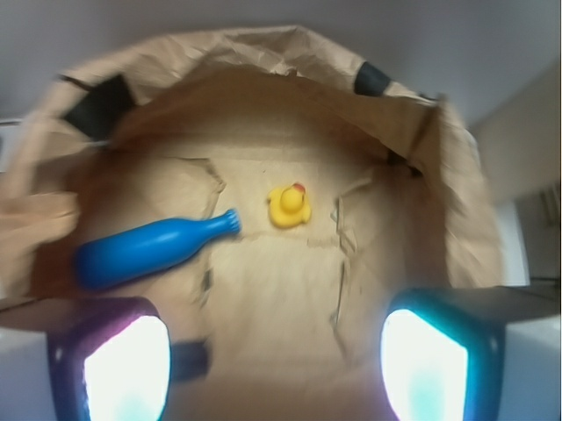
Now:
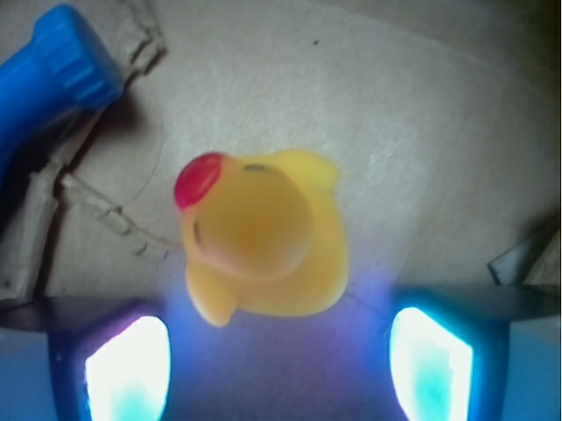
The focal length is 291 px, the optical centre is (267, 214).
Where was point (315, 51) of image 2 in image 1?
[265, 173]
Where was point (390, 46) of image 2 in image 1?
[284, 166]
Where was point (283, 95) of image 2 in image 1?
[260, 187]
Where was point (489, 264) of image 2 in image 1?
[330, 215]
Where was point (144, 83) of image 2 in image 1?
[221, 194]
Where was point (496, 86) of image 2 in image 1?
[316, 167]
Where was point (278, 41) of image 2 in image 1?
[254, 173]
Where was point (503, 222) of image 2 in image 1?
[330, 202]
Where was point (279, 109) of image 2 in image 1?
[260, 191]
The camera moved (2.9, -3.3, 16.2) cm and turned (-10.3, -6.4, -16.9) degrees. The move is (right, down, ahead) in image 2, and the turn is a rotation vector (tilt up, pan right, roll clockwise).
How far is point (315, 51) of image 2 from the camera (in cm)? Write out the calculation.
In image 1: (265, 173)
Lens distortion: small
Without the rotation = (265, 173) rotated by (10.3, 6.4, 16.9) degrees = (318, 124)
Disparity in y = 124 - 51 = 73 px
Pixels from centre = 124 - 214 = -90 px
Depth = (focal length * move down - pixels from centre * move ahead) / disparity = (291 * (-3.3) - (-90) * 16.2) / 73 = (-960.3 - (-1458)) / 73 = 497.7 / 73 = 6.8 cm
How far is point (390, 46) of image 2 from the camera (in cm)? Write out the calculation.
In image 1: (284, 166)
Lens distortion: too large to triangulate
Estimated depth ~ 6.3 cm
